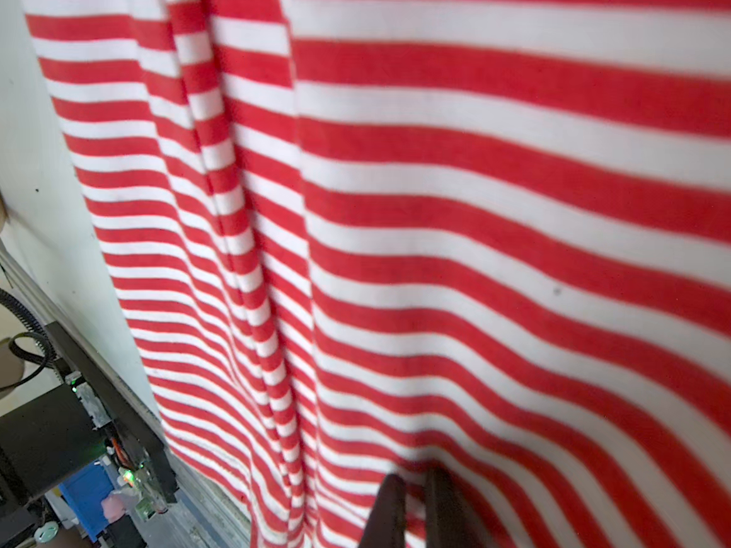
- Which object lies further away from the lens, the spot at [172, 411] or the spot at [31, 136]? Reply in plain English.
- The spot at [31, 136], by depth.
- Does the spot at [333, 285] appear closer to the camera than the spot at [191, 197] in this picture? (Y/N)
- Y
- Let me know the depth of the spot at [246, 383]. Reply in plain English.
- I'd estimate 0.131 m.
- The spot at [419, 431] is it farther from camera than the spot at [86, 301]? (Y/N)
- N
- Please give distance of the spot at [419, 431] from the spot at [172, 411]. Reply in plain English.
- Roughly 0.127 m.
